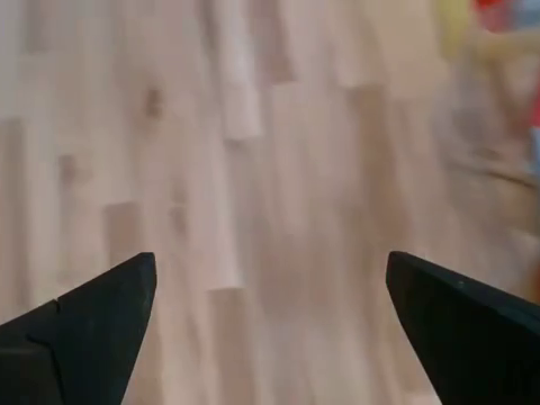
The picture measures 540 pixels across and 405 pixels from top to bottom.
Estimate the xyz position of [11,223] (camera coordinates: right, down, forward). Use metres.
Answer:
(-0.279, 0.022, 0.372)

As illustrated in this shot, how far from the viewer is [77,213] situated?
369mm

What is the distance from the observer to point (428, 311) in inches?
3.55

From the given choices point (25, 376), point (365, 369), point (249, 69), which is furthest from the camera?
point (249, 69)

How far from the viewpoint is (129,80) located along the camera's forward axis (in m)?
0.386

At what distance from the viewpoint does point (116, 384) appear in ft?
0.257

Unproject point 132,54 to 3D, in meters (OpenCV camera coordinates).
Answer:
(-0.152, -0.163, 0.390)

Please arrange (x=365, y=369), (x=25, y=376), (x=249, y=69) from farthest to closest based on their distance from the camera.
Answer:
(x=249, y=69) → (x=365, y=369) → (x=25, y=376)

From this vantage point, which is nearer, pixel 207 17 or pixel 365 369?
pixel 365 369

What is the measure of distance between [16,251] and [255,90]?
1.002ft

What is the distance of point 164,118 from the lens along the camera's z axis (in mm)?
377

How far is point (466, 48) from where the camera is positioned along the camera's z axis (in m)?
0.364

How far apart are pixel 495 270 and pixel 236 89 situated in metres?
0.296

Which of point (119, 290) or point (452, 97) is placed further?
point (452, 97)

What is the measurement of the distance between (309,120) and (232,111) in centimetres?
7.9

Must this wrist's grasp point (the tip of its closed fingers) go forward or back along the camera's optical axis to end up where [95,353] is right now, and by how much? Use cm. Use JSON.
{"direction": "back", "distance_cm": 4.1}

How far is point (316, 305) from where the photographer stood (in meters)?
0.342

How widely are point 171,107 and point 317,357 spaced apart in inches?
11.26

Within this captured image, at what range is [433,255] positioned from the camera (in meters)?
0.341

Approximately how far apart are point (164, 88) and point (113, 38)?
3.49 inches

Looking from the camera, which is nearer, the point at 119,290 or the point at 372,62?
the point at 119,290

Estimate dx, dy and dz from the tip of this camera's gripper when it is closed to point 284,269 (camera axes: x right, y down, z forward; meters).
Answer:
(0.010, 0.045, 0.238)

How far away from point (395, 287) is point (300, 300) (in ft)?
0.808

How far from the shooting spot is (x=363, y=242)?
347 millimetres

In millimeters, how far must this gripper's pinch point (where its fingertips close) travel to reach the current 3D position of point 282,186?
252

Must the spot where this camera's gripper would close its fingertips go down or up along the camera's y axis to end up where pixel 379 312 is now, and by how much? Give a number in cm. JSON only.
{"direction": "down", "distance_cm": 8.1}

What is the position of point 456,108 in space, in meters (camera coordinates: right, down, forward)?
(0.176, -0.089, 0.358)
